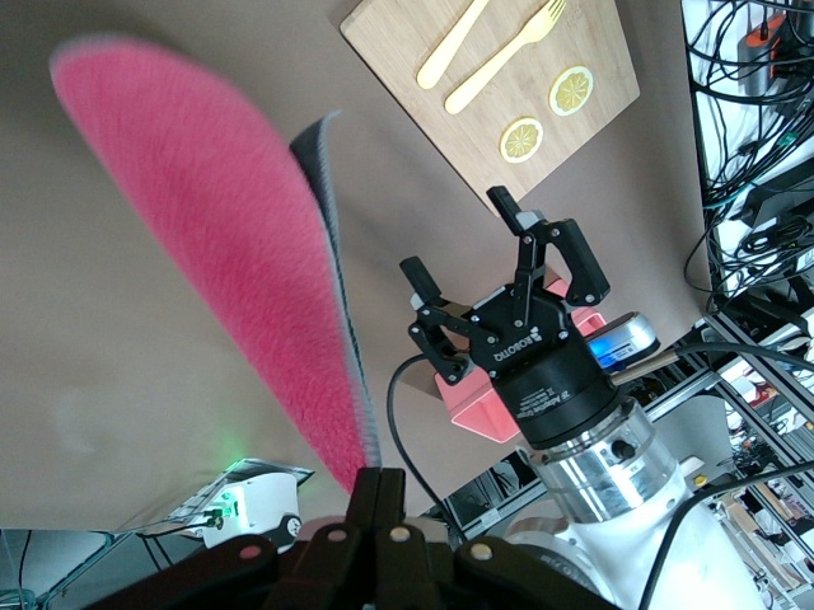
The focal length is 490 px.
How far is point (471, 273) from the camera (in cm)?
78.2
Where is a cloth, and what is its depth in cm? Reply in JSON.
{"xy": [215, 242], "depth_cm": 19.9}
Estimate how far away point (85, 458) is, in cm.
72.9
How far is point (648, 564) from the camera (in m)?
0.362
